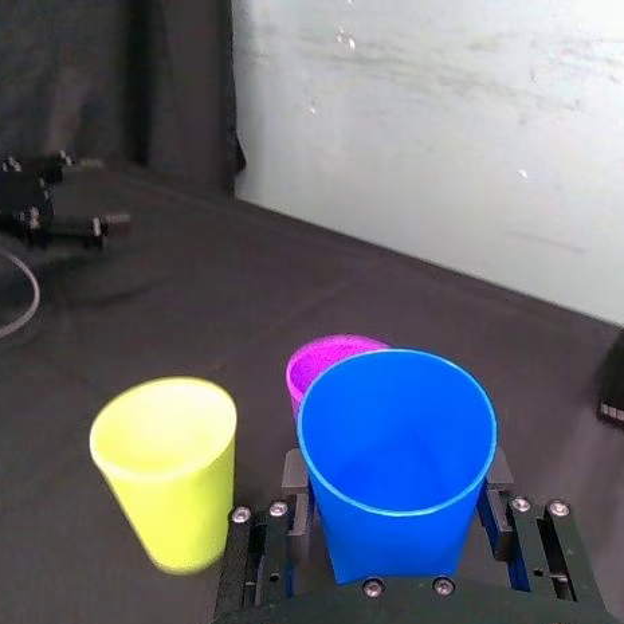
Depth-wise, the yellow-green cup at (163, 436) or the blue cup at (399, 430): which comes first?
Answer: the blue cup
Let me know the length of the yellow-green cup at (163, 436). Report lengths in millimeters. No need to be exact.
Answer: 98 mm
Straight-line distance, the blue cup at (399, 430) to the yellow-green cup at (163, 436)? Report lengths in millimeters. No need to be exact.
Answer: 137 mm
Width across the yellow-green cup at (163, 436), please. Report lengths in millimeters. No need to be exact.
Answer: 55 mm
